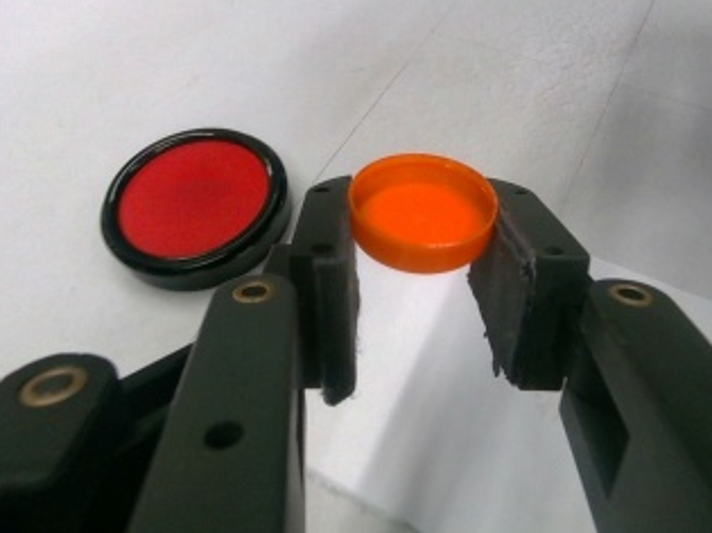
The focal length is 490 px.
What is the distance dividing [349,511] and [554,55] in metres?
0.217

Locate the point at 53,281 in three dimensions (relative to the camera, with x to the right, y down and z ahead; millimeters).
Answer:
(-111, 5, 185)

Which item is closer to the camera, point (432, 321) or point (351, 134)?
point (432, 321)

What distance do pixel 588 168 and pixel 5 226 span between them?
0.233 meters

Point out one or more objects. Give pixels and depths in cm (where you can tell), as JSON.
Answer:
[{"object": "red disc", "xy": [195, 202], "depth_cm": 18.3}, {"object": "orange cap", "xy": [423, 208]}]

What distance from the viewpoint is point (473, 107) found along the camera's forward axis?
0.707 feet

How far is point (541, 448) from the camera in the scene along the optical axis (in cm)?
13.9

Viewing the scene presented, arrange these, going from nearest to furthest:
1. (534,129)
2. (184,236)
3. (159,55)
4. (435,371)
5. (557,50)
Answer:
(435,371) < (184,236) < (534,129) < (557,50) < (159,55)

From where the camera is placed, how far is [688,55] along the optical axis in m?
0.223

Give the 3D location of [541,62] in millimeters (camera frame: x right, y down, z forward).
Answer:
(88, -97, 228)

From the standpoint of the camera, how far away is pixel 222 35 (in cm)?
25.7

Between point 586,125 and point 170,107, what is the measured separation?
0.186 metres

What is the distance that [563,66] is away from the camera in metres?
0.225

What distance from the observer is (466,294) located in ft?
0.548

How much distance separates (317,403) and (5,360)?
0.353 ft

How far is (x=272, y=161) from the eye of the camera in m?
0.190

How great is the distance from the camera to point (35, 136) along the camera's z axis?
227mm

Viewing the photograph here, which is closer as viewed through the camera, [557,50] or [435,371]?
[435,371]
